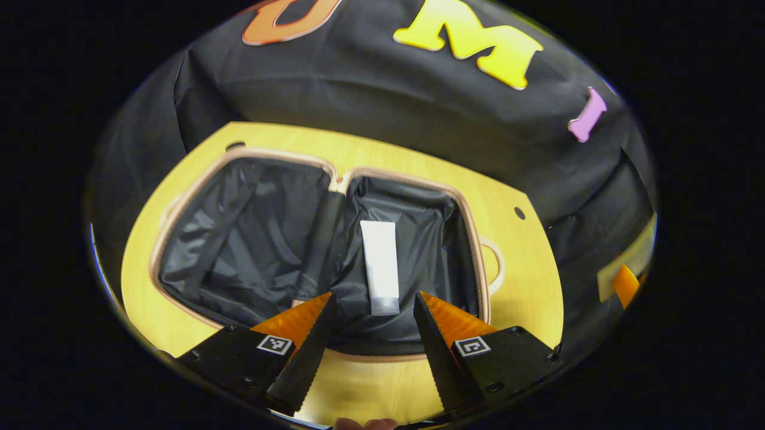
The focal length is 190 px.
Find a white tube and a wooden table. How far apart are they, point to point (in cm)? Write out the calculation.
White tube: pixel (380, 266), depth ~ 25.4 cm
Wooden table: pixel (526, 280), depth ~ 34.5 cm
Gap across the image ~ 36.9 cm
Depth gap = 34.5 - 25.4 = 9.1 cm
Straight-line distance = sqrt(gap across the image**2 + depth gap**2) = sqrt(36.9**2 + 9.1**2) = 38.0 cm
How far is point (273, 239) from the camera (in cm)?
20.8
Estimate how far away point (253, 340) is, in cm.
5.6
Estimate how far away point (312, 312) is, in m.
0.108
